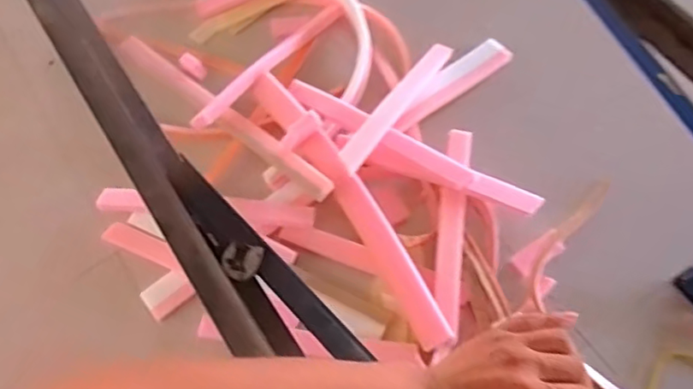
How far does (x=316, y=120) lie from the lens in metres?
1.397

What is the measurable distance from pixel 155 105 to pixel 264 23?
0.381 metres

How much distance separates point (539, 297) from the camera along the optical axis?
4.412 ft

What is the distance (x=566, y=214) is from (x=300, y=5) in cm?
88.3

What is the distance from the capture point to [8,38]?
1.612 m

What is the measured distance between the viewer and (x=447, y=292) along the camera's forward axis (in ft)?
4.370

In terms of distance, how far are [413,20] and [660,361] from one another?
111.0 cm

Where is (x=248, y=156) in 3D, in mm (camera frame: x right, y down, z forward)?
(-242, -93, 1454)

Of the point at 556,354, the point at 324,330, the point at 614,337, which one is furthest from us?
the point at 614,337

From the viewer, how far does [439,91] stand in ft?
4.995

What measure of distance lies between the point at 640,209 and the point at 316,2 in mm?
962

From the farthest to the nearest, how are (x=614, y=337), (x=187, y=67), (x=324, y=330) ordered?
1. (x=187, y=67)
2. (x=614, y=337)
3. (x=324, y=330)

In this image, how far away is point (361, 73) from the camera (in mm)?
1526

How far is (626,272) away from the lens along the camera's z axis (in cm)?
133.3

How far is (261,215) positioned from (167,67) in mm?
538

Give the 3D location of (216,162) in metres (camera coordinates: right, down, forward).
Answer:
(-0.319, -0.079, 1.437)

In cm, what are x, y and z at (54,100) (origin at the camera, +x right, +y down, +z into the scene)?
(-74.7, -24.0, 148.3)

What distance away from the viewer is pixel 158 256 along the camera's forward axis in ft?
4.774

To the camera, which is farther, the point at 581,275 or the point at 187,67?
the point at 187,67

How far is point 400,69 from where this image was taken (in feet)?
5.151

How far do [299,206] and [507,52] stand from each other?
69.3cm

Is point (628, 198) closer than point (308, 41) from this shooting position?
Yes

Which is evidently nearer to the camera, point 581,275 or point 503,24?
point 581,275
